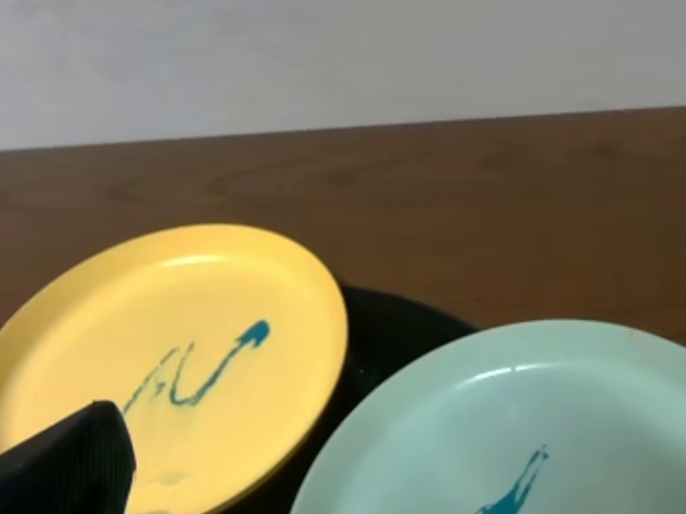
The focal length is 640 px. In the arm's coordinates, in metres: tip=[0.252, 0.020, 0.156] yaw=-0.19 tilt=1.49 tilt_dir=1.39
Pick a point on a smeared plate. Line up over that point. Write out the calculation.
Smeared plate: at (188, 329)
Where the gripper would land: below the image
Offset right in the image: about -0.141 m
Offset up in the image: about 0.201 m
Image right, in the arm's axes = (cos(yaw), sin(yaw)) = (cos(-0.19), sin(-0.19)) = (0.982, -0.189)
Image up, in the arm's axes = (-sin(yaw), cos(yaw)) = (0.189, 0.982)
Move = offset right * image right + offset up * image up = -0.141 * (0.982, -0.189) + 0.201 * (0.189, 0.982) = (-0.100, 0.224) m
Goal = tip + move = (0.252, 0.020) + (-0.100, 0.224) = (0.152, 0.244) m
Length of the move = sqrt((-0.100)^2 + 0.224^2) = 0.245 m
Lined up before moving (within 0.02 m)? 0.245 >= 0.02, so no
